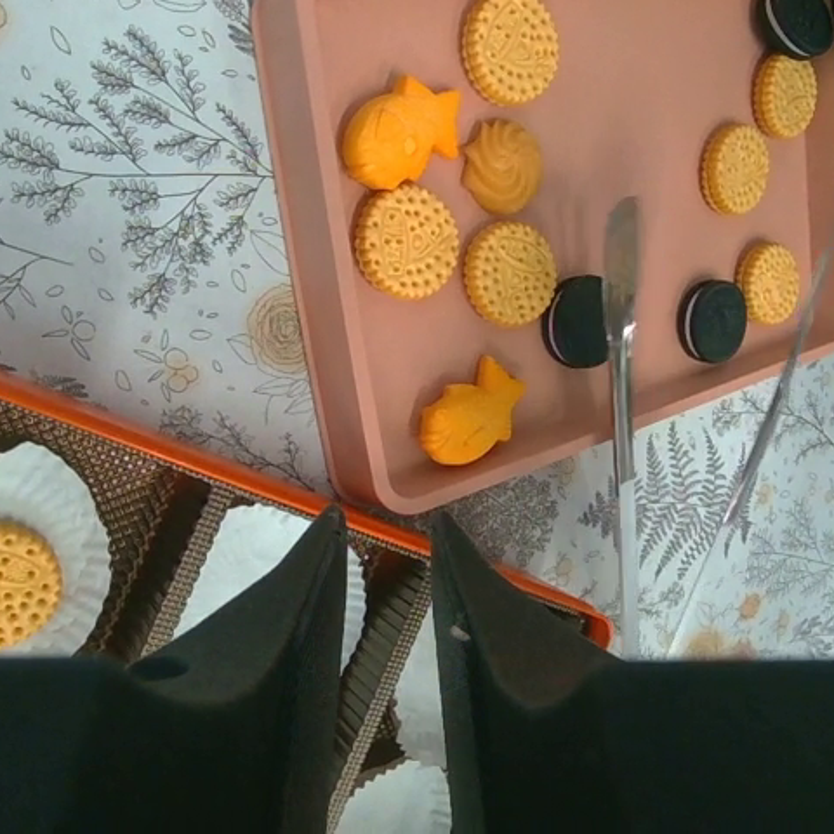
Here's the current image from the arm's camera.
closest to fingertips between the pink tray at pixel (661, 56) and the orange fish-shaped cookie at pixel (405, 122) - The orange fish-shaped cookie.
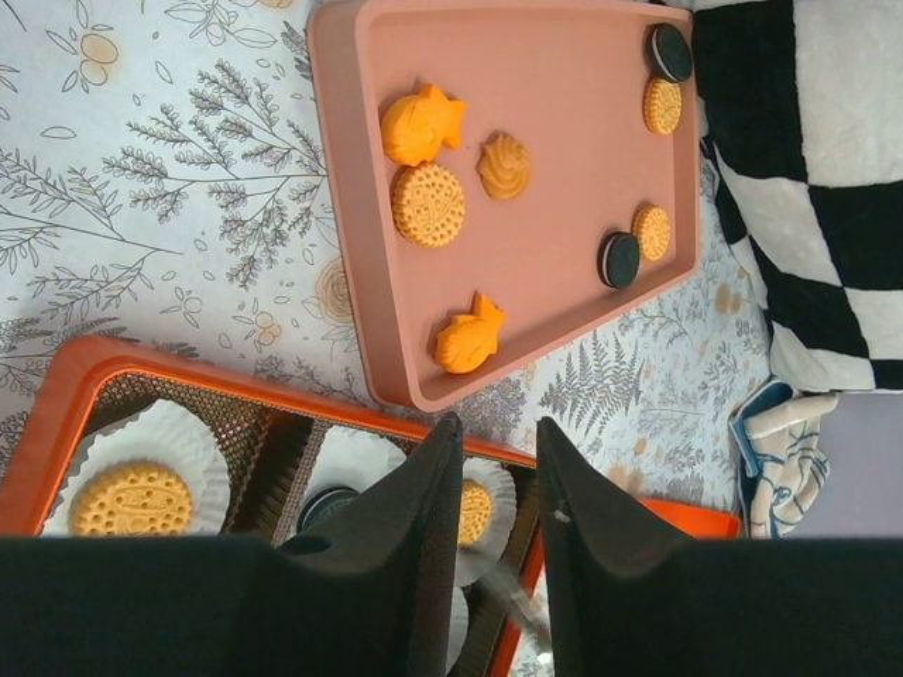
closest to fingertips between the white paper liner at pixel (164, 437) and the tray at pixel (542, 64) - The white paper liner.
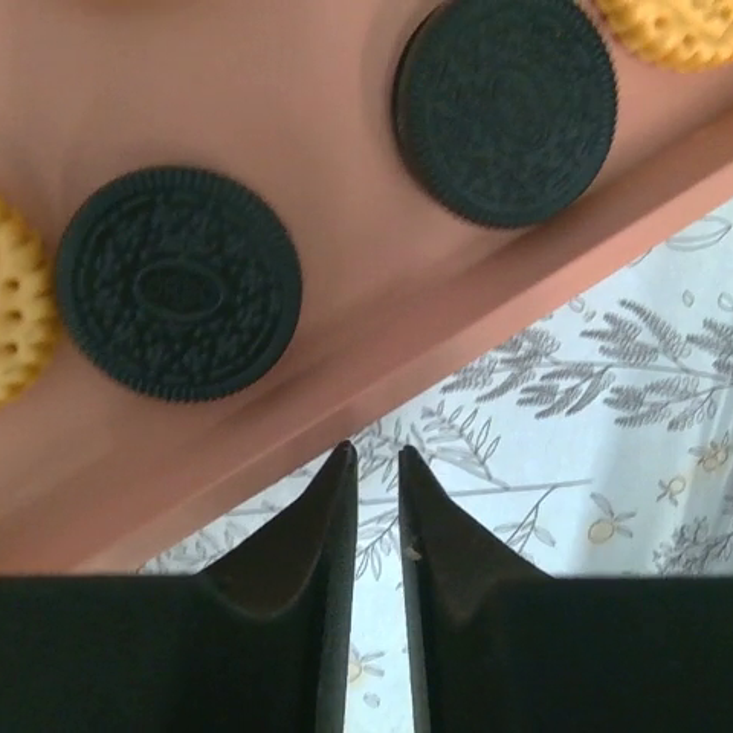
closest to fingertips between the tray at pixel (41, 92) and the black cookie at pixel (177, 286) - The black cookie.
